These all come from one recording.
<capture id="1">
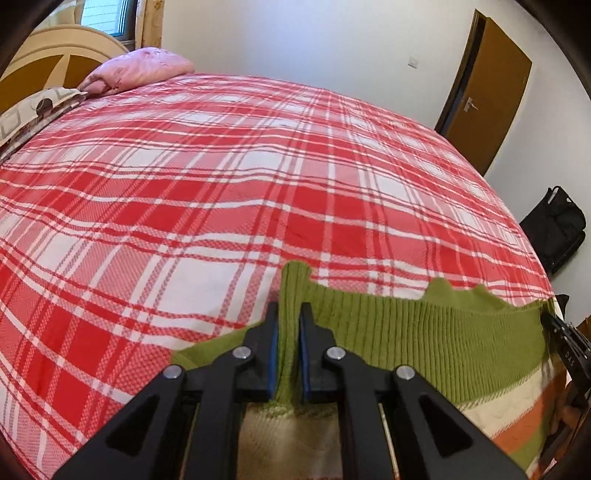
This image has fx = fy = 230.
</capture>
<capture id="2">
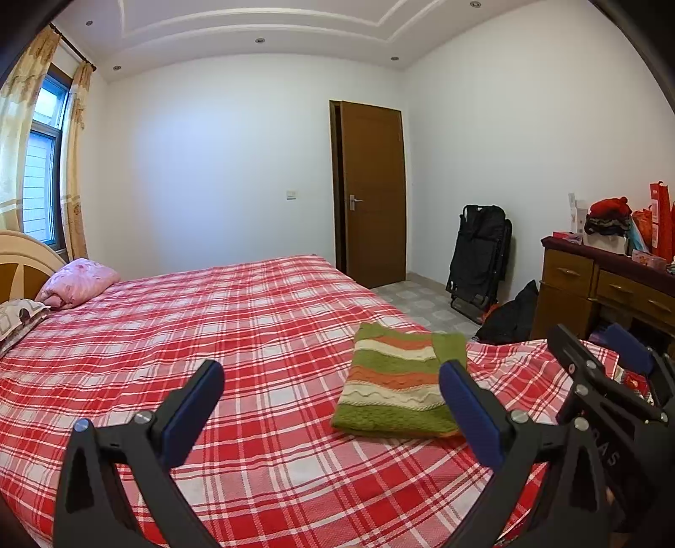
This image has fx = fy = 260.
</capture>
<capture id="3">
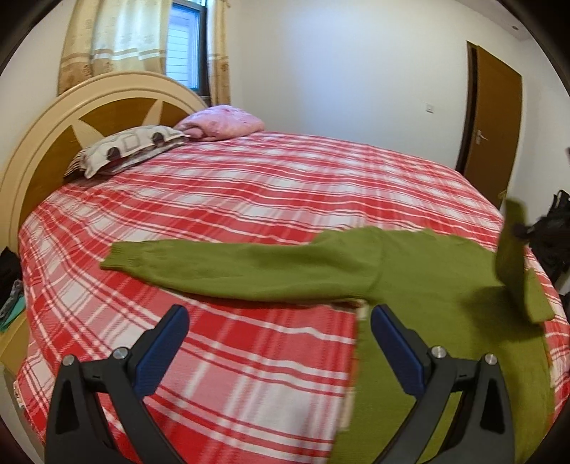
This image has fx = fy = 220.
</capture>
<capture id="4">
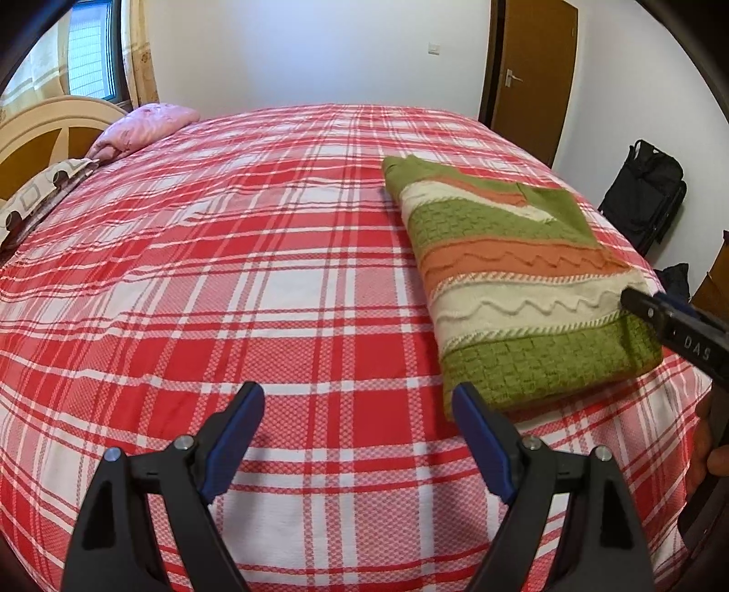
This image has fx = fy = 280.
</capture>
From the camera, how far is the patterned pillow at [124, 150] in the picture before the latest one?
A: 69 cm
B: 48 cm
A
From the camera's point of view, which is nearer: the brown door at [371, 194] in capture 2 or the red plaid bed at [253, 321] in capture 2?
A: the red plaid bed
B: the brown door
A
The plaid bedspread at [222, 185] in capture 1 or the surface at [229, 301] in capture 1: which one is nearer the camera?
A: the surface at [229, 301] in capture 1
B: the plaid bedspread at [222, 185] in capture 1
A
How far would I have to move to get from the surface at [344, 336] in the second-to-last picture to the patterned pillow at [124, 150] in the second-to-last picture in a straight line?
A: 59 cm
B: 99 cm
B
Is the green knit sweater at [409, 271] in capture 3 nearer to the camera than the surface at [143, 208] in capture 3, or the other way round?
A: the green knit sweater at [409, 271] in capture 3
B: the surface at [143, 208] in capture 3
A
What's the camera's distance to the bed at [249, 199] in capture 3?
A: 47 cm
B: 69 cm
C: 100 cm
A
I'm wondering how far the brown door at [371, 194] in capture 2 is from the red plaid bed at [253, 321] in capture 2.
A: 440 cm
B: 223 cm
B
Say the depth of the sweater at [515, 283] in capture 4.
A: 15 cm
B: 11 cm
A
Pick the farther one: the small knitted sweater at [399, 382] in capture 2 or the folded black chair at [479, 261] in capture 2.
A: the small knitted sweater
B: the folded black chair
B
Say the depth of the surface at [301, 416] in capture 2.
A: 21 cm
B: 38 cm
B
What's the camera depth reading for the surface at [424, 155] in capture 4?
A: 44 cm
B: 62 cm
A
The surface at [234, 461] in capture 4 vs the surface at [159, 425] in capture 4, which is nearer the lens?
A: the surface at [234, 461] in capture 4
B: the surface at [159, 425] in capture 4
A
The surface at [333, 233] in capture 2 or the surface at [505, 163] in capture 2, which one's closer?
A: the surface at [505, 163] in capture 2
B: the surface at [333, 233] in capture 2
A
